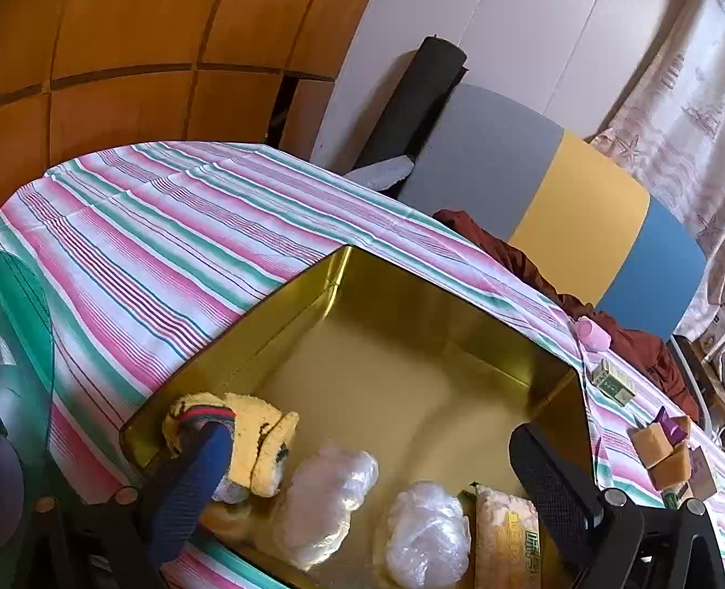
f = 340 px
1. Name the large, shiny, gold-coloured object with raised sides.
A tray or shallow open box
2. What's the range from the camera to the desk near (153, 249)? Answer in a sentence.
The depth is 12.1 in.
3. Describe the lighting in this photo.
Bright enough indoors, with soft shadows
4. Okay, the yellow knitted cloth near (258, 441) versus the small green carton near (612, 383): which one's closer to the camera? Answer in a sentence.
The yellow knitted cloth is nearer the lens.
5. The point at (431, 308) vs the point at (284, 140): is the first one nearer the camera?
Yes
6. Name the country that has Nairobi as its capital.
Nairobi is the capital of Kenya.
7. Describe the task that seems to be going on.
A two-fingered gripper seems to be picking up or placing items in a shallow gold container.
